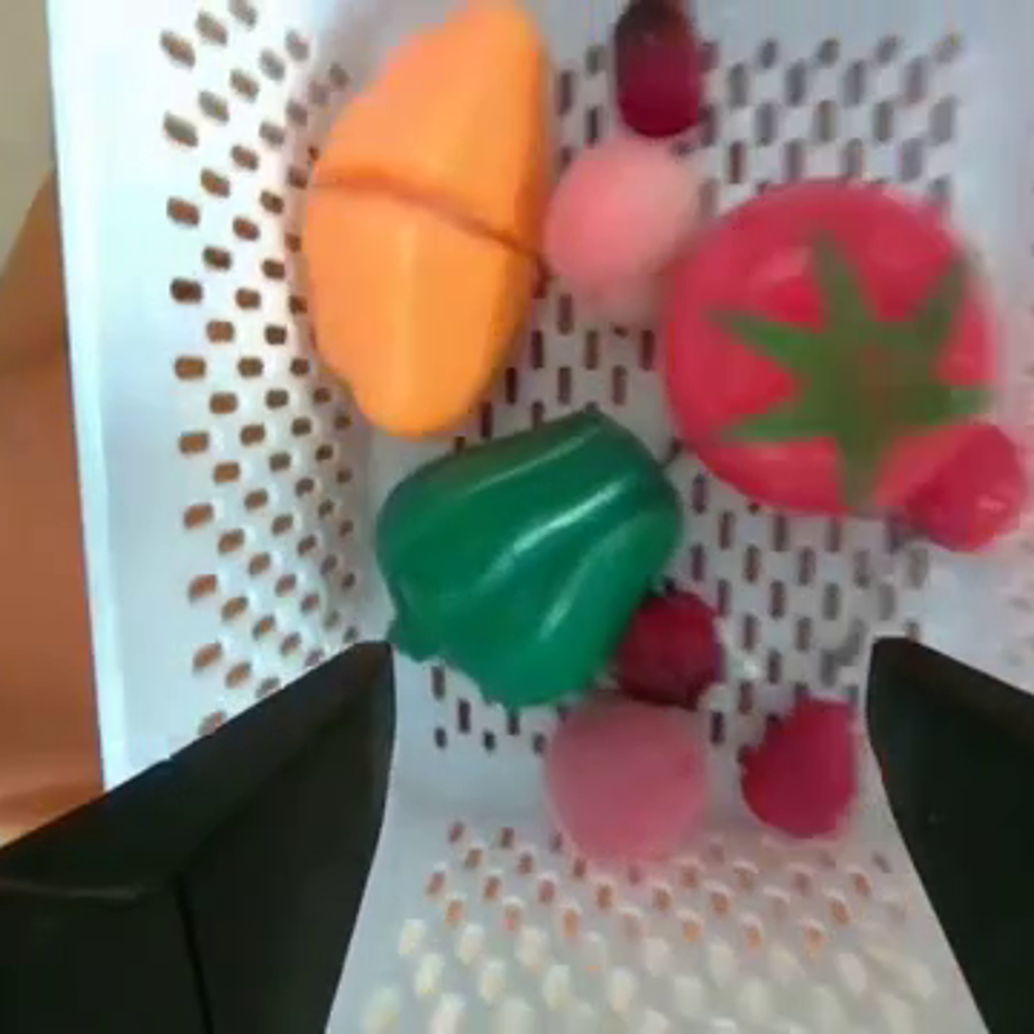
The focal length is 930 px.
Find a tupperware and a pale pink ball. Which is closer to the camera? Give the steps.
Tupperware: at (136, 432), depth ≈ 12.4 cm
Pale pink ball: at (621, 213), depth ≈ 15.6 cm
Comparison: 12.4 < 15.6
Closer to the camera: tupperware
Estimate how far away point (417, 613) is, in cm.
16.3
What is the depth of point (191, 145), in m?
0.135
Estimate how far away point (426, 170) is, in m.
0.151
